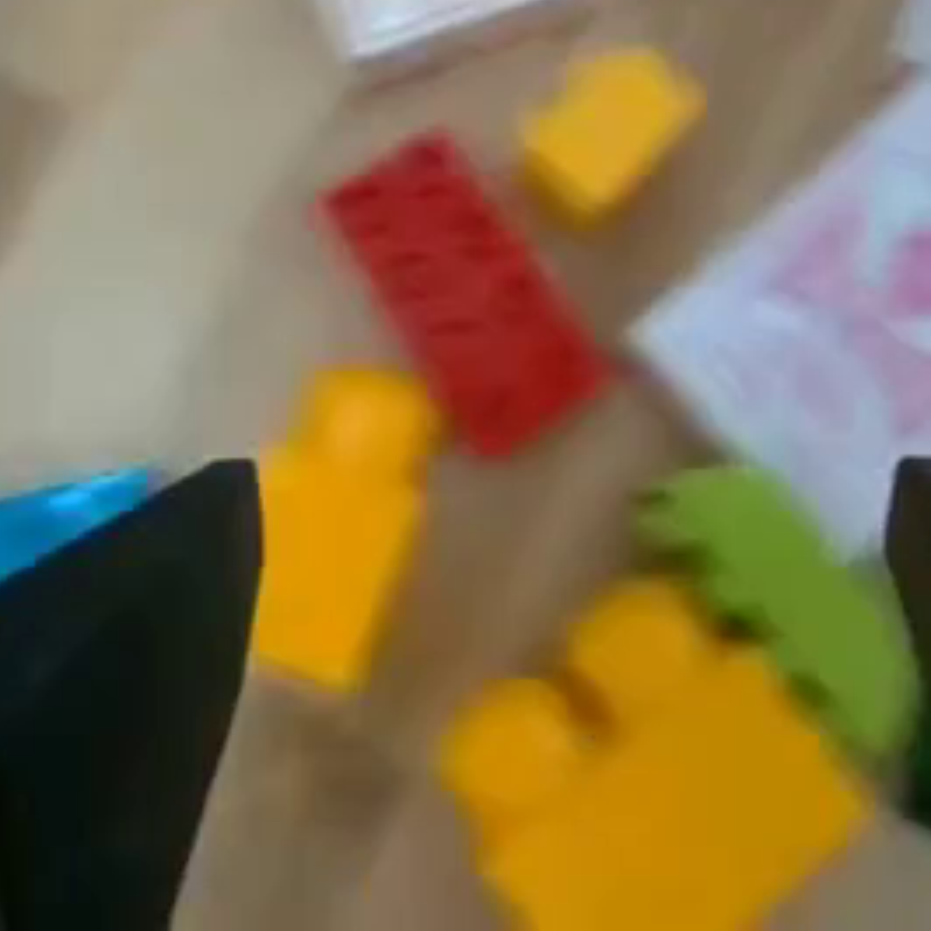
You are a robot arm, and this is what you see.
distance from the green block near (729,523) to the small yellow plastic block near (596,141) is roughly 78 millimeters
For the red block near (477,313), the width is 31 millimeters.
Side to side, the width of the small yellow plastic block near (596,141) is about 24 millimeters.
